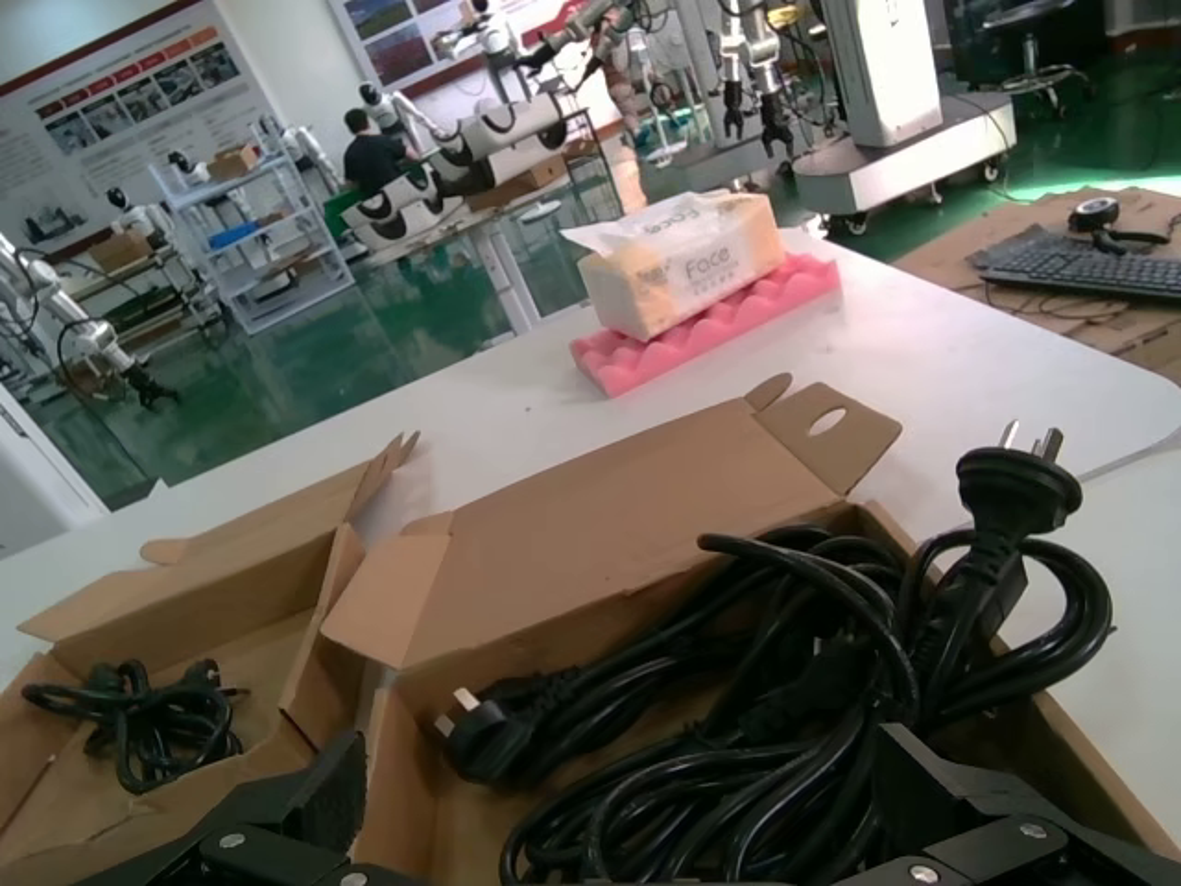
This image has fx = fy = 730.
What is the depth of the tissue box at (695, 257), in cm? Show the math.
Real size ≈ 17.2 cm
Edges: (589, 291), (777, 232)
Size in the image = sqrt((777 - 589)^2 + (291 - 232)^2) = 197 px
Distance = focal length * real size / size in the image = 730 * 17.2 / 197 = 63.7 cm
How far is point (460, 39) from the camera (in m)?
5.619
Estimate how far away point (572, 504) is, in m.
0.466
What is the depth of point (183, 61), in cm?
559.5
